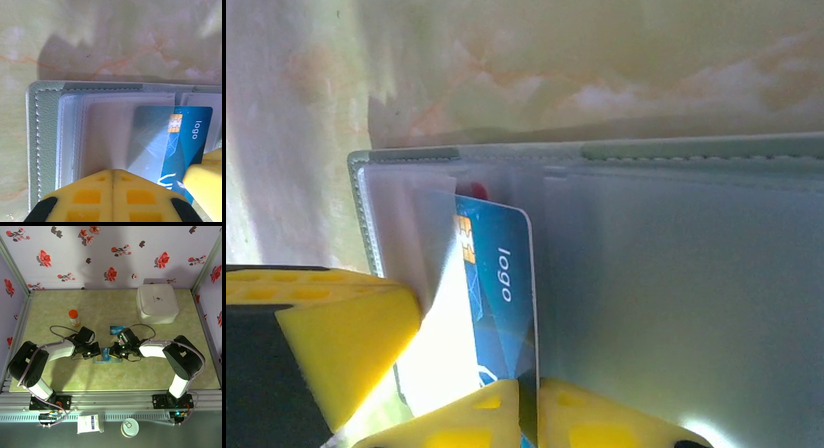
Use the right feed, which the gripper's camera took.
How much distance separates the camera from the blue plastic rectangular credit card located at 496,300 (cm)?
10.0 centimeters

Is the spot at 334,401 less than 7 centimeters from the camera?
No

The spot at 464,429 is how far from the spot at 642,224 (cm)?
4.8 centimeters

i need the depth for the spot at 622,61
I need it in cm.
7.7 centimeters

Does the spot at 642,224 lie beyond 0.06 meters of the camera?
Yes

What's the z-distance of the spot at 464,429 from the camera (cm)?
7.0 centimeters

